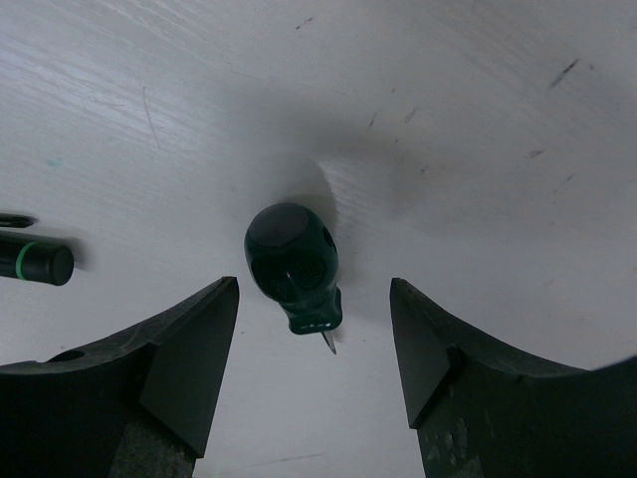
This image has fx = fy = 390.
The stubby green screwdriver at 294,264 has a width of 2.9 cm.
